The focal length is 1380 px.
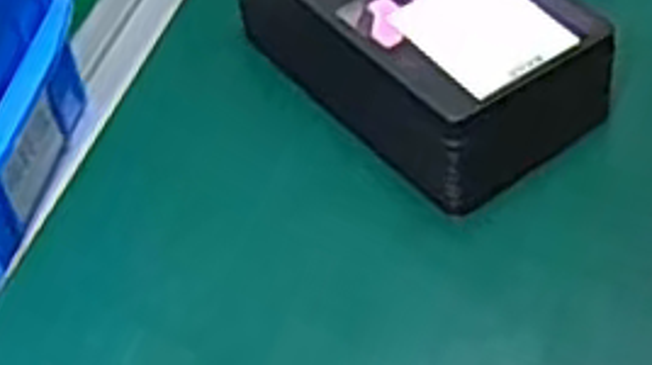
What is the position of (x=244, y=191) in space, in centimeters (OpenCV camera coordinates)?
(-3.6, 0.4, 60.3)

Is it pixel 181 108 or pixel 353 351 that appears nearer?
pixel 353 351

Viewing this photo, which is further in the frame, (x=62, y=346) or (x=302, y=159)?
(x=302, y=159)

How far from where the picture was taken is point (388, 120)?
587 millimetres

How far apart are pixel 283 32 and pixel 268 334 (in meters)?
0.147

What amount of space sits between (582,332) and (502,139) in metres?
0.087

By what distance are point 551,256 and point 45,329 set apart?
8.32 inches

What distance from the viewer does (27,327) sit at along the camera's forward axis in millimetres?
562

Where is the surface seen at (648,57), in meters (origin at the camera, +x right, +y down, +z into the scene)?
(0.154, -0.060, 0.657)

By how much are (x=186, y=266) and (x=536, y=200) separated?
151mm

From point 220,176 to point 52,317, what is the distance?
0.097 meters

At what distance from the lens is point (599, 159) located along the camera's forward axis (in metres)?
0.613

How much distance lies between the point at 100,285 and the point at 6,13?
11.8cm

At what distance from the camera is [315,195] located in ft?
1.977

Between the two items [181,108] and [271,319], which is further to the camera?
[181,108]

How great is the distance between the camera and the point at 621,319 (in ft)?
1.875

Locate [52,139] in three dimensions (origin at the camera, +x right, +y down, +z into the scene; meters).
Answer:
(-0.122, -0.019, 0.619)

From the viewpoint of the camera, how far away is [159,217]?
1.945 ft

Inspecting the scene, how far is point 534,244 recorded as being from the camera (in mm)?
577

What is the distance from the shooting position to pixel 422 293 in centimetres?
56.8

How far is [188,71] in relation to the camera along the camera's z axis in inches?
25.11
